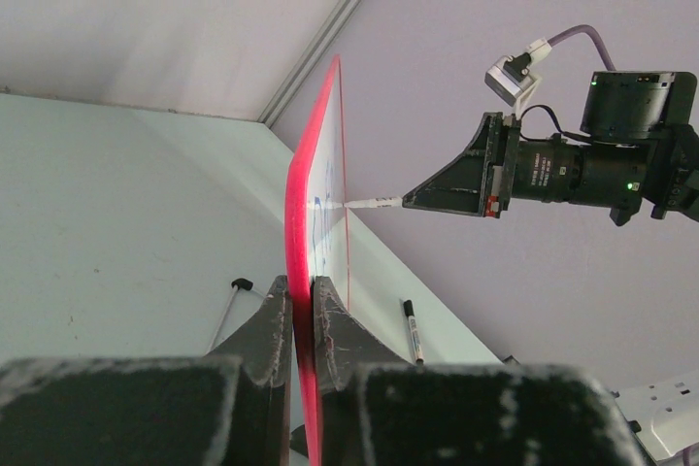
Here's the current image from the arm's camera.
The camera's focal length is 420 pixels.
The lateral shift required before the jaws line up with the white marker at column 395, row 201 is 9 centimeters to the right.
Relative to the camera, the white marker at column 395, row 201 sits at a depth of 45 centimeters.
